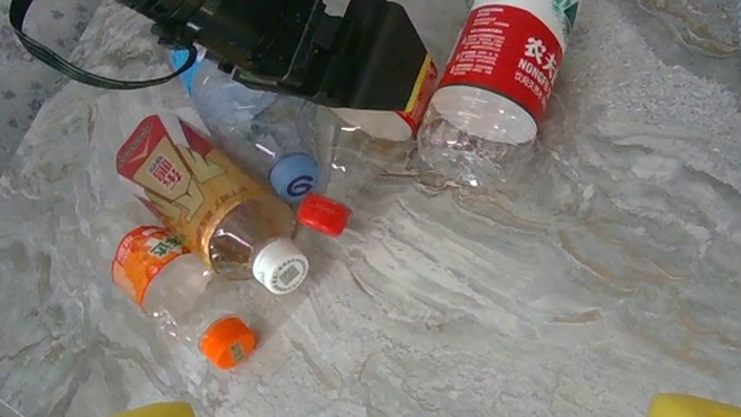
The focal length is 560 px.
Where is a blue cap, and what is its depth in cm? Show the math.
Pixel: (295, 172)
Edges: (277, 193), (312, 158)
Apparent size = √((312 - 277)² + (193 - 158)²) = 49 px
Physical size ≈ 3.3 cm
Distance = focal length × physical size / apparent size = 560 × 3.3 / 49 = 37.7 cm
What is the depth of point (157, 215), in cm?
39.5
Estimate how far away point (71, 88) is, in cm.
61.3
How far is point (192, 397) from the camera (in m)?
0.378
